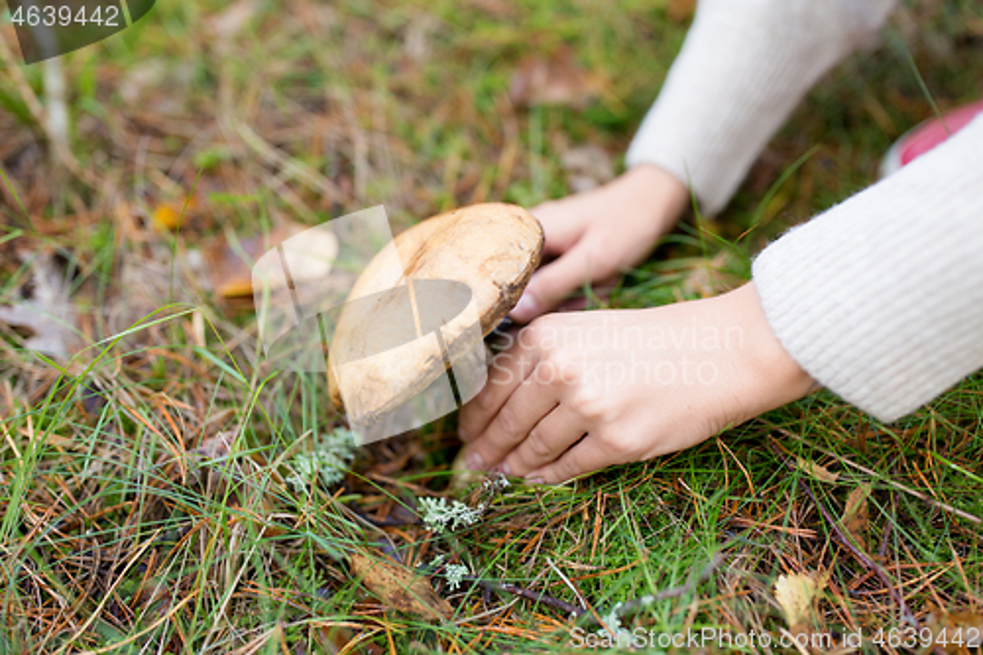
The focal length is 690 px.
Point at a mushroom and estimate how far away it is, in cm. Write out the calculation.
Pixel: (429, 311)
Endpoints: (345, 408), (520, 207)
Span in pixels = √((520 - 345)² + (408 - 207)²) = 267 px
Real span ≈ 12.5 cm
Depth = focal length × real span / span in pixels = 690 × 12.5 / 267 = 32.3 cm
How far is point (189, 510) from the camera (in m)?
0.366
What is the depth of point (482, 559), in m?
0.375
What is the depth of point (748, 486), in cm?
36.6
